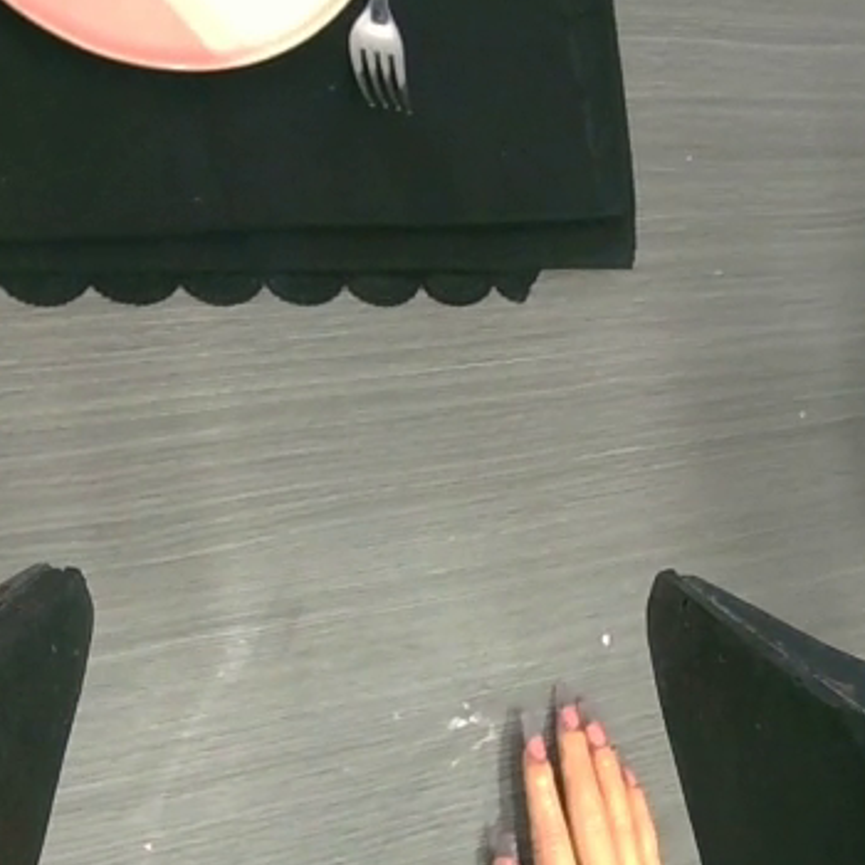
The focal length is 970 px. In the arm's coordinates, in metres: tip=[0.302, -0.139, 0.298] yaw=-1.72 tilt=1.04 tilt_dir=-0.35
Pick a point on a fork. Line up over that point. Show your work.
Fork: at (374, 38)
Spot straight below the gripper: (166, 591)
Gap right in the picture ~ 0.087 m
Gap up in the picture ~ 0.258 m
Picture right, in the arm's axes = (cos(yaw), sin(yaw)) = (cos(-1.72), sin(-1.72)) = (-0.149, -0.989)
Picture up, in the arm's axes = (-sin(yaw), cos(yaw)) = (0.989, -0.149)
Move = gap right * picture right + gap up * picture up = 0.087 * (-0.149, -0.989) + 0.258 * (0.989, -0.149) = (0.242, -0.124) m
Target = tip + move = (0.302, -0.139) + (0.242, -0.124) = (0.544, -0.263) m
Length of the move = sqrt(0.242**2 + (-0.124)**2) = 0.272 m
Already lined up (within 0.02 m)? 0.272 >= 0.02, so no
